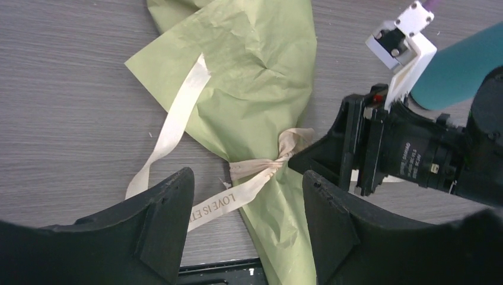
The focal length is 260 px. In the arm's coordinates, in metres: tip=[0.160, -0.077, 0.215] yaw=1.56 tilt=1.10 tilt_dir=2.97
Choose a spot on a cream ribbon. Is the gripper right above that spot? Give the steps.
Cream ribbon: pixel (258, 167)
Spot straight below the gripper: (204, 186)
Offset right in the image ≈ 0.052 m
Offset up in the image ≈ 0.020 m
Image right, in the arm's axes = (cos(yaw), sin(yaw)) = (cos(1.56), sin(1.56)) = (0.011, 1.000)
Image up, in the arm's axes = (-sin(yaw), cos(yaw)) = (-1.000, 0.011)
Move = offset right × image right + offset up × image up = 0.052 × (0.011, 1.000) + 0.020 × (-1.000, 0.011) = (-0.019, 0.052) m
Goal = tip + move = (0.160, -0.077) + (-0.019, 0.052) = (0.141, -0.025) m
Distance to move = √((-0.019)² + 0.052²) = 0.055 m
Lined up (within 0.02 m)? 0.055 ≥ 0.02, so no
